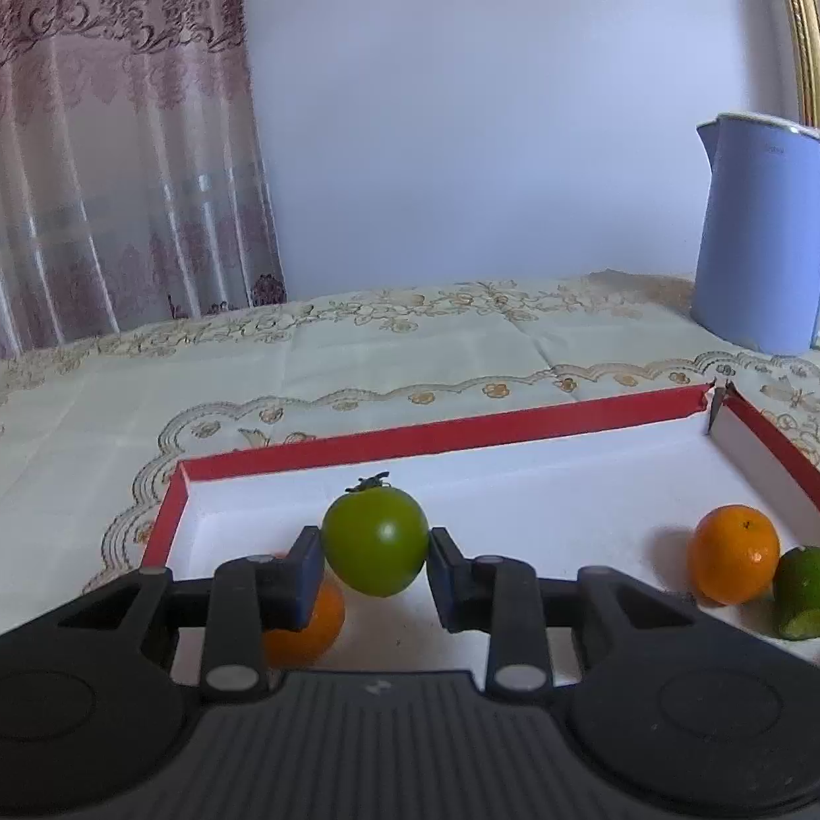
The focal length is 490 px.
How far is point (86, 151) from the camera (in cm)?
65.2
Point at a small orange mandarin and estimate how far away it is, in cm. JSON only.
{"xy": [733, 548], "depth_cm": 15.0}
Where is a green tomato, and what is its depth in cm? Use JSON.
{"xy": [374, 530], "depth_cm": 13.4}
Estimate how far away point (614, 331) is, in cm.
40.7
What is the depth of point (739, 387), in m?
0.31
